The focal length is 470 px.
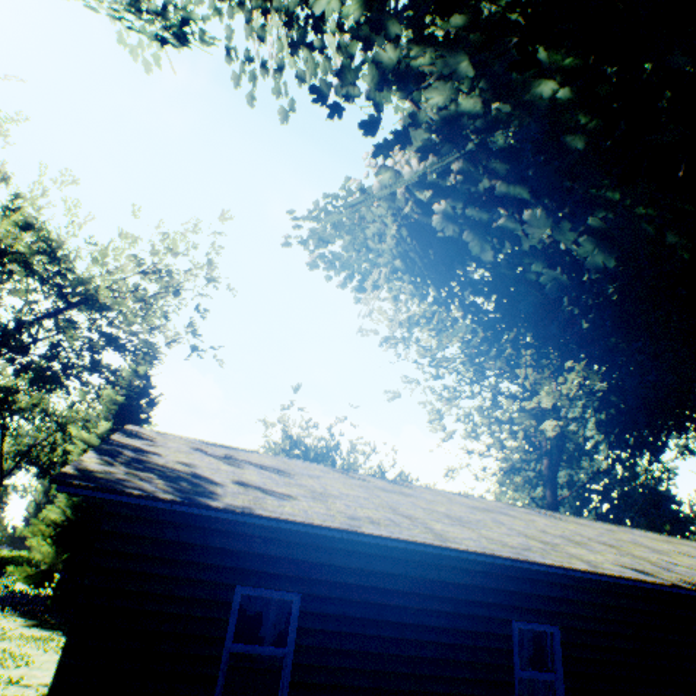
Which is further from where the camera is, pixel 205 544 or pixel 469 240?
pixel 469 240

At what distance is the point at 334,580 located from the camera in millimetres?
7558

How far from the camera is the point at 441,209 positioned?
8665mm

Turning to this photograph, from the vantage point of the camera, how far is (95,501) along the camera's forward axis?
2623cm

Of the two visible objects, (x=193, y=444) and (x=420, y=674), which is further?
(x=193, y=444)

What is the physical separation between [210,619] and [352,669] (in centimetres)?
232

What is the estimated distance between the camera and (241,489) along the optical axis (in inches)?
295

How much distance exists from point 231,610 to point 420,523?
136 inches

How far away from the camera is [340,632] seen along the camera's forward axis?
729cm

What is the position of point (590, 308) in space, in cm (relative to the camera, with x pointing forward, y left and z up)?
(940, -478, 77)

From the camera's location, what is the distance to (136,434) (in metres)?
10.8

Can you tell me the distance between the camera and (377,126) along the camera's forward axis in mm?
5567

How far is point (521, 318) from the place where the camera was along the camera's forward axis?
39.8ft

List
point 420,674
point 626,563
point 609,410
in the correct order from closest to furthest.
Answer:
point 420,674, point 626,563, point 609,410

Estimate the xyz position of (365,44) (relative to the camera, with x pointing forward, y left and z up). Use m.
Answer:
(5.15, -0.18, 3.33)

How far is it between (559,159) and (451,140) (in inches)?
61.2

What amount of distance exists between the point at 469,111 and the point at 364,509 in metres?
6.48

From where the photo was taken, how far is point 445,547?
7.11 m

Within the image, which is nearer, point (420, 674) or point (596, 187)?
point (596, 187)

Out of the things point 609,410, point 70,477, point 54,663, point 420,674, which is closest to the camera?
point 70,477

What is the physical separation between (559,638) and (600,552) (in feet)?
7.26

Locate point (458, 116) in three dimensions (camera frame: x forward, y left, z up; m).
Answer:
(4.32, -1.01, 2.13)

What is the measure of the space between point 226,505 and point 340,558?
2513 mm
